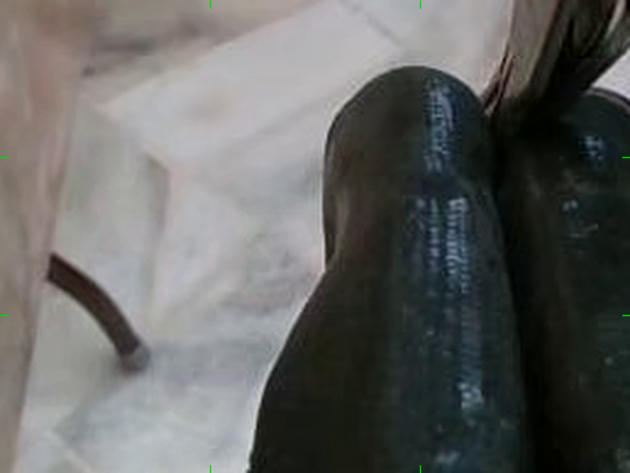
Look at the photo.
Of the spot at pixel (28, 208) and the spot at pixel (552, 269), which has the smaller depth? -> the spot at pixel (552, 269)
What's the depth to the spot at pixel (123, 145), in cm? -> 99.1 centimetres
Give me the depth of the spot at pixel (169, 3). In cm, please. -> 107.4 centimetres
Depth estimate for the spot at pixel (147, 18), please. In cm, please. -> 106.2 centimetres
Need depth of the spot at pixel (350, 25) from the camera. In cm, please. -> 108.9 centimetres
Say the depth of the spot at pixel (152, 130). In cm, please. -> 100.1 centimetres
